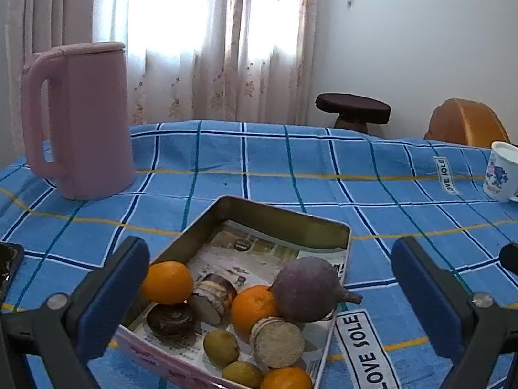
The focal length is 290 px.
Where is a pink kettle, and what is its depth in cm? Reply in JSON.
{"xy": [82, 120], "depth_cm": 32.5}
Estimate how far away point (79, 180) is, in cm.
34.2
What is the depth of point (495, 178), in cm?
44.2
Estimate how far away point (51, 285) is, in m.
0.203
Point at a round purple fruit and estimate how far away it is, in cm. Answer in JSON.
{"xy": [306, 290], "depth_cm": 17.3}
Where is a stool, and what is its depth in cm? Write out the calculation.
Pixel: (352, 106)
Endpoints: (315, 106), (389, 119)
Span in pixels = √((389 - 315)² + (119 - 106)²) = 75 px
Physical span ≈ 57.8 cm
Depth = focal length · physical span / span in pixels = 290 · 57.8 / 75 = 223.5 cm
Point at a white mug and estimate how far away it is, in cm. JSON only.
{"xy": [507, 173], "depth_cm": 41.6}
